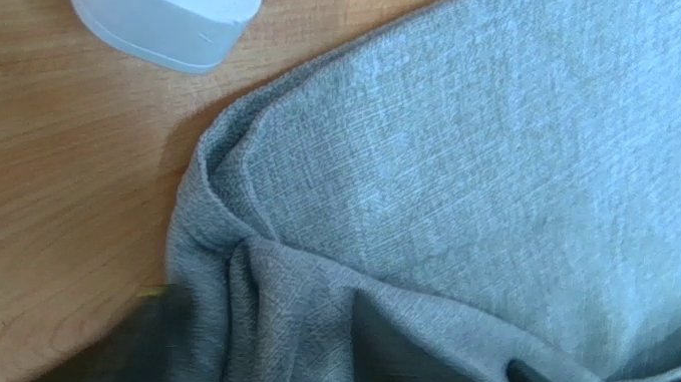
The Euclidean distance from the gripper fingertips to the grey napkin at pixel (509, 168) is 8.4 cm.
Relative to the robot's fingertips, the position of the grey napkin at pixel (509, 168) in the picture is higher.
